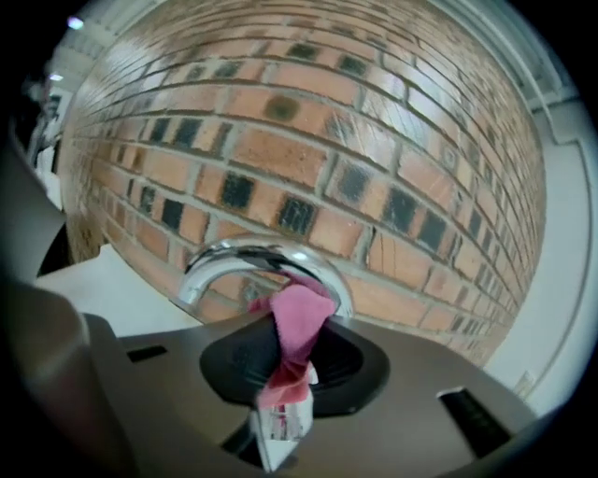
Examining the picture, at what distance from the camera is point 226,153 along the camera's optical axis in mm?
150

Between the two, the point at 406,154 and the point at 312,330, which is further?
the point at 406,154

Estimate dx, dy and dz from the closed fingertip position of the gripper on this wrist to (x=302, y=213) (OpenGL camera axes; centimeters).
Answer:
(1.0, 8.1, -5.4)

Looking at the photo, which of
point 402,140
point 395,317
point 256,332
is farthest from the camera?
point 395,317

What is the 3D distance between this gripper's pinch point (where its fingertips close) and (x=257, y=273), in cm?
8.6

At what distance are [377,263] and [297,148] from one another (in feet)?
0.568

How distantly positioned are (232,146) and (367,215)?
0.188 metres

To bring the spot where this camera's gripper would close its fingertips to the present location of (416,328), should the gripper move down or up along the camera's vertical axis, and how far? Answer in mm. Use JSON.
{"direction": "down", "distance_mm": 115}

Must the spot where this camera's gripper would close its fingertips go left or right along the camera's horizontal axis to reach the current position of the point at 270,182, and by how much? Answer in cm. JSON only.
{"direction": "left", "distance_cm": 2.7}

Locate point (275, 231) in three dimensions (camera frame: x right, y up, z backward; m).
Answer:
(-0.029, 0.006, -0.166)

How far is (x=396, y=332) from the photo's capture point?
0.187 ft

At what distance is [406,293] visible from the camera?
175mm

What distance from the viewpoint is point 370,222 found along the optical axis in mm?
160

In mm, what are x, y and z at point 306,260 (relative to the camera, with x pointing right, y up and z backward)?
(5, -17, -98)

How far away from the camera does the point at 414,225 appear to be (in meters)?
0.157

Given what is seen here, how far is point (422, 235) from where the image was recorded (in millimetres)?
159

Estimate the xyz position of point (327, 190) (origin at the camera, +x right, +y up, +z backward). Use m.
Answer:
(0.032, 0.053, -0.155)

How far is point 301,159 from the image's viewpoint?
149 mm

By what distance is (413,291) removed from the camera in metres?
0.174

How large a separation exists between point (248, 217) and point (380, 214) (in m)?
0.162

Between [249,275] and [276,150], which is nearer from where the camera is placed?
[276,150]

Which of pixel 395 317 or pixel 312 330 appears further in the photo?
pixel 395 317

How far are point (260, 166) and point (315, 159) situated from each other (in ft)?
0.213

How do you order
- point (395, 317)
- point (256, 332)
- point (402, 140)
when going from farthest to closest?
point (395, 317) → point (402, 140) → point (256, 332)

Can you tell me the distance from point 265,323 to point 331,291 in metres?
0.053

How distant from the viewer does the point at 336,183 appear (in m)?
0.153

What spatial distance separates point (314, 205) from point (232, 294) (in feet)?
0.553
